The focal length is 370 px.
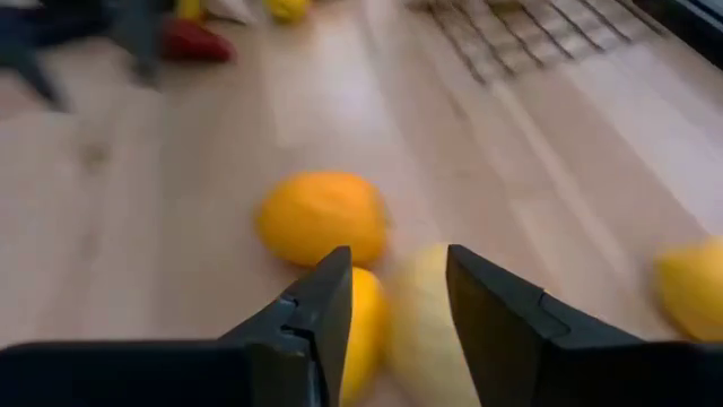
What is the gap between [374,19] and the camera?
36.4cm

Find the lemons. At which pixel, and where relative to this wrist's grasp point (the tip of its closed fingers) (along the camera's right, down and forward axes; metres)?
[424,328], offset (0.016, 0.034, 0.045)

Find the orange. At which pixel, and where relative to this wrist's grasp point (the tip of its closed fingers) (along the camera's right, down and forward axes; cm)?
[322,215], offset (-3.0, -1.2, 8.2)

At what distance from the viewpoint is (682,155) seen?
0.237m

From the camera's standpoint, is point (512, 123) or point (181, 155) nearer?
point (512, 123)

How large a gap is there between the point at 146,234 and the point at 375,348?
187 mm

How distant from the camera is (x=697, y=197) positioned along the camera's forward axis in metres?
0.220

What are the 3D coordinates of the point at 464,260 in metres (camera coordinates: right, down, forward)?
(0.026, 0.015, 0.092)

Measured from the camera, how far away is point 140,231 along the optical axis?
10.26 inches

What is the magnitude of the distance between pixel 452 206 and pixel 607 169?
0.105 meters

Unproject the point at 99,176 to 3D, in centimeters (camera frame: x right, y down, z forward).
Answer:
(-21.2, -2.1, 29.6)

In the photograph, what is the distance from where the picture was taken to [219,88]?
1.108 feet

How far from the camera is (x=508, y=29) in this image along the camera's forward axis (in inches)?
12.88

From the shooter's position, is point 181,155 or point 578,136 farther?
point 181,155

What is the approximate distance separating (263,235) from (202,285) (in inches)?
2.41

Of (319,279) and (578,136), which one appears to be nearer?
(319,279)

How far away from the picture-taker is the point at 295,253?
0.661 feet

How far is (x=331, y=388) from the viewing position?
0.247 feet

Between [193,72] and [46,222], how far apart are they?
0.588 ft
